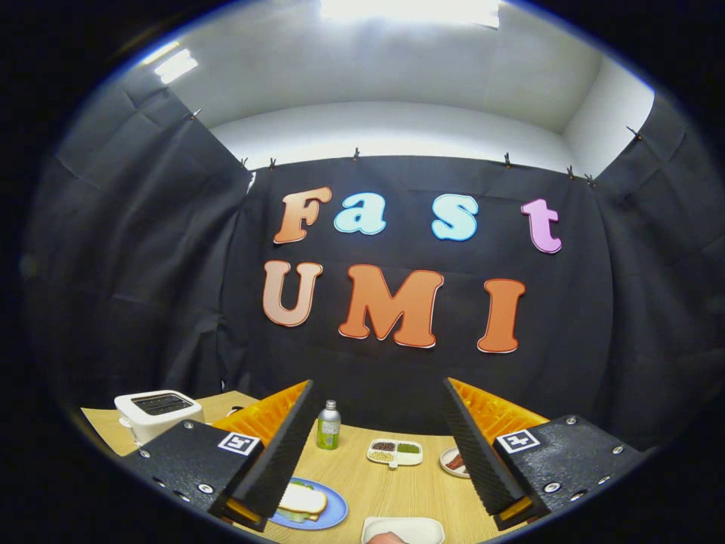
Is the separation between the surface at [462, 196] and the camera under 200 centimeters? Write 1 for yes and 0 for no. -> 1
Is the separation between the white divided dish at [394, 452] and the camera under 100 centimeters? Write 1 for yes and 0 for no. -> 1
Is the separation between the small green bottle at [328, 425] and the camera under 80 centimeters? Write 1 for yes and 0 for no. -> 1
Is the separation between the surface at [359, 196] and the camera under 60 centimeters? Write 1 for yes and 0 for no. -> 0
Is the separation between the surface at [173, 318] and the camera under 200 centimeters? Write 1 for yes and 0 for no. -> 1
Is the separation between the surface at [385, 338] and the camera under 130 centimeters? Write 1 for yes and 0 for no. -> 1
